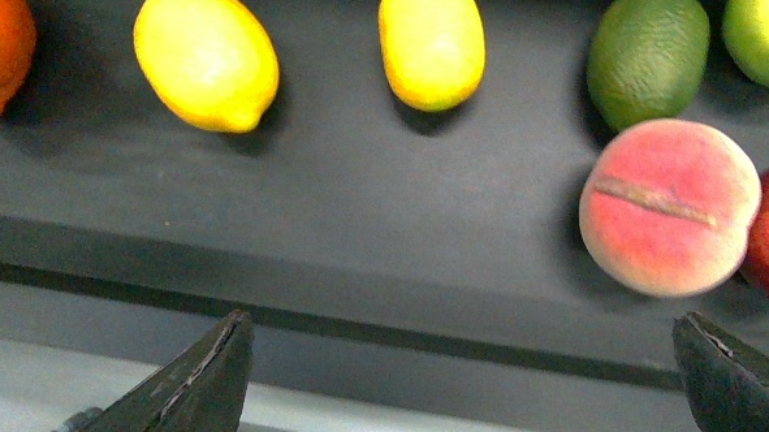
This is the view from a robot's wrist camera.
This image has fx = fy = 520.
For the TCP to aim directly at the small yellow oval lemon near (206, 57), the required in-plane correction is 0.111 metres to the left and 0.010 metres up.
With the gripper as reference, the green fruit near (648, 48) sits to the right.
